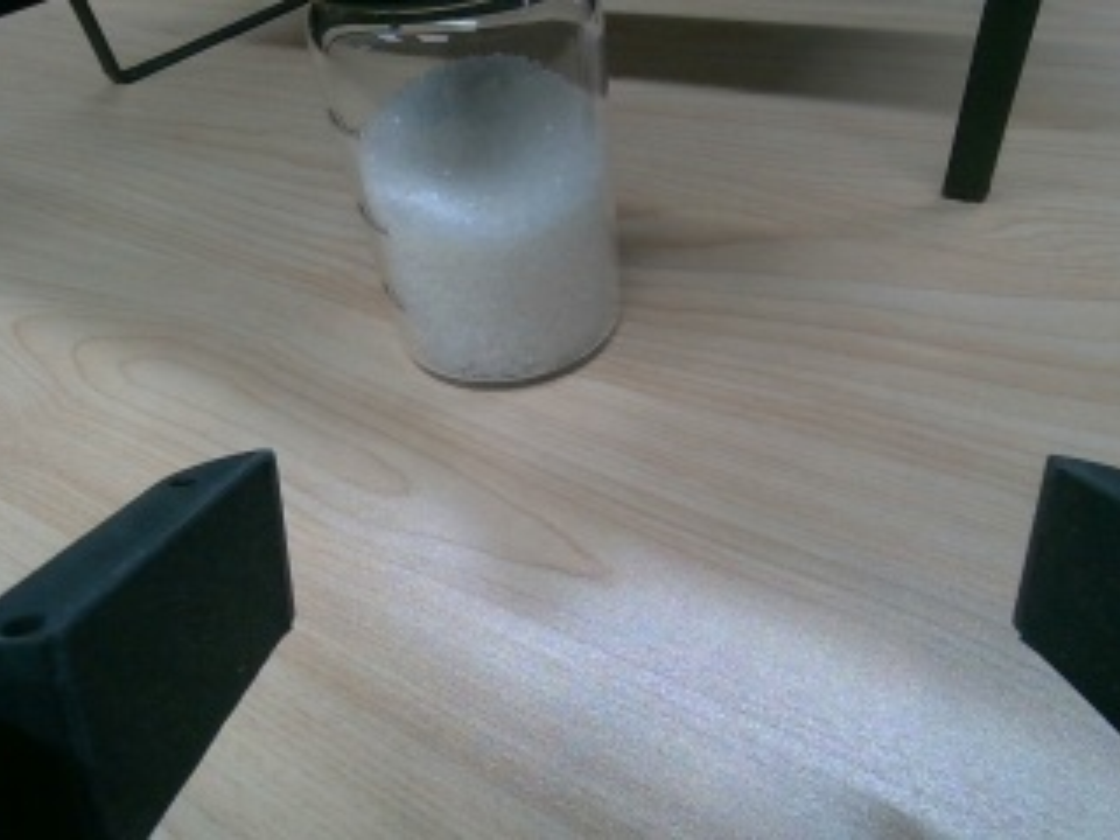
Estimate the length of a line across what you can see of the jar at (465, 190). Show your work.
Real size ≈ 6.7 cm
Opposite edges: (361, 197), (606, 181)
Apparent size = √((606 - 361)² + (197 - 181)²) = 246 px
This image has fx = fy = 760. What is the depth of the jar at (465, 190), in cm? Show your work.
Distance = focal length × real size / apparent size = 760 × 6.7 / 246 = 20.7 cm
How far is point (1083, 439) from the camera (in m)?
0.199
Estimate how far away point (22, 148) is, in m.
0.413
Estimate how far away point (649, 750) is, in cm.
15.3
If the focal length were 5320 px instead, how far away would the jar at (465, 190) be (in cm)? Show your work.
Distance = focal length × real size / apparent size = 5320 × 6.7 / 246 = 144.9 cm
